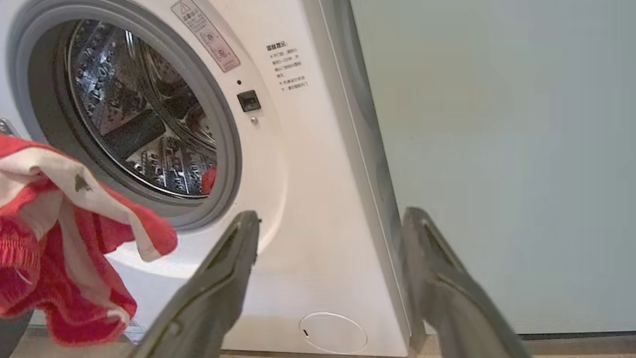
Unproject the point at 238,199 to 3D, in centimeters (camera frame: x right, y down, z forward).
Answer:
(-10.7, 2.7, 49.0)

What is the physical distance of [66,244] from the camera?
10.52 inches

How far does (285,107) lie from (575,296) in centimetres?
42.6

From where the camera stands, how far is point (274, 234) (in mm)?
482

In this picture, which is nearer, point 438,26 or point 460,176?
point 438,26

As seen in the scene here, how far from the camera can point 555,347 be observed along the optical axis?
54.3 centimetres

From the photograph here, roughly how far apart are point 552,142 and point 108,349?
3.226 feet

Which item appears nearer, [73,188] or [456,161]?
[73,188]

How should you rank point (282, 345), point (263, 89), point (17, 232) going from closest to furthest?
point (17, 232) → point (263, 89) → point (282, 345)

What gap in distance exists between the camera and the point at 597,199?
0.36m

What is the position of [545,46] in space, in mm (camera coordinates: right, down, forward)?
(197, -114, 291)

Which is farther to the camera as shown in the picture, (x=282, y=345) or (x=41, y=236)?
(x=282, y=345)

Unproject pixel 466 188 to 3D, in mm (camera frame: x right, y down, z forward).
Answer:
(163, 10, 383)

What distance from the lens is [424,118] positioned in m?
0.35

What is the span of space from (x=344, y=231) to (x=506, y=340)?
38.6 cm

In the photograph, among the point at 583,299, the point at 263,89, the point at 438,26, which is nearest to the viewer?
the point at 438,26

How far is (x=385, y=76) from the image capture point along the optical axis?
0.34 m

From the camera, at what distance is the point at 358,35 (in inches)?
12.59

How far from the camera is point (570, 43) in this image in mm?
285

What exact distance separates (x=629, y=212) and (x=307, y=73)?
36.8cm

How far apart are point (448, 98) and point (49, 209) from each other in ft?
1.11

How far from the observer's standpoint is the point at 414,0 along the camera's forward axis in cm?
29.3

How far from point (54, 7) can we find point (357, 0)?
1.124 ft
